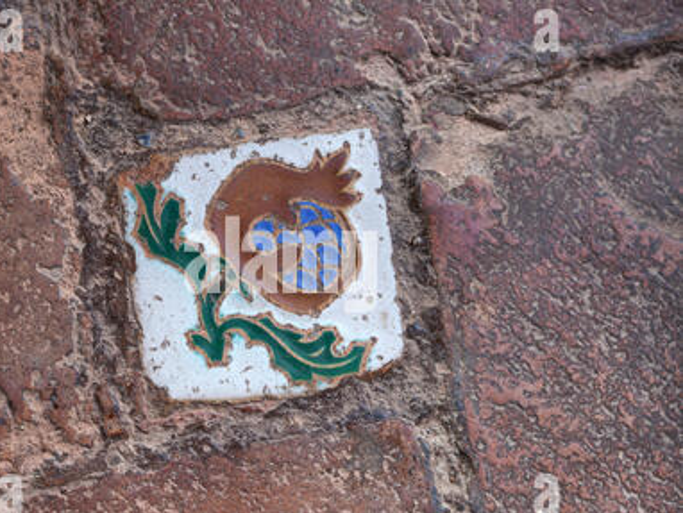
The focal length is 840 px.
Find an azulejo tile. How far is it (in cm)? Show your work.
Position in the image: (261, 269)
Opposite edges: (136, 311), (387, 222)
Span in the image = √((387 - 136)² + (311 - 222)²) = 266 px
Real span ≈ 6.1 cm
Distance from the camera = focal length · real span / span in the image = 840 · 6.1 / 266 = 19.3 cm
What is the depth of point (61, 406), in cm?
19.6
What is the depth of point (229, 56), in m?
0.189
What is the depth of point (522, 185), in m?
0.184
